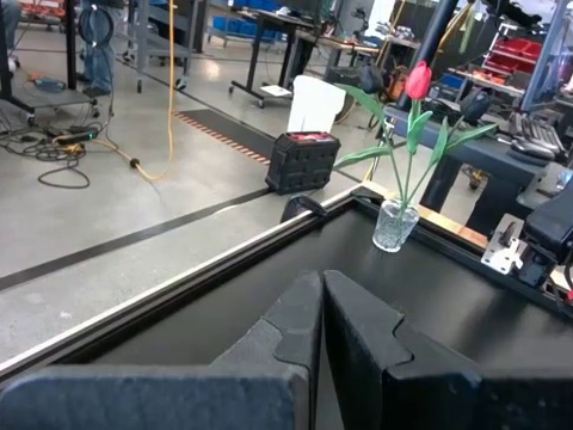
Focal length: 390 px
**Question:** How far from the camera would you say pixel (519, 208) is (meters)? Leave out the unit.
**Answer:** 0.987

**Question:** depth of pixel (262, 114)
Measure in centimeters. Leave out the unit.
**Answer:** 404.8

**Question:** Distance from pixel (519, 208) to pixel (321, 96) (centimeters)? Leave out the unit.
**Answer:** 221.2

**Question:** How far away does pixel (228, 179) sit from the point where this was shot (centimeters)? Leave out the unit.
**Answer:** 264.6

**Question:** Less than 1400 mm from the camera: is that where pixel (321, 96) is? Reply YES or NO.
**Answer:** NO.

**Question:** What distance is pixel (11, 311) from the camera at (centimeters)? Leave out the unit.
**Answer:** 137.7

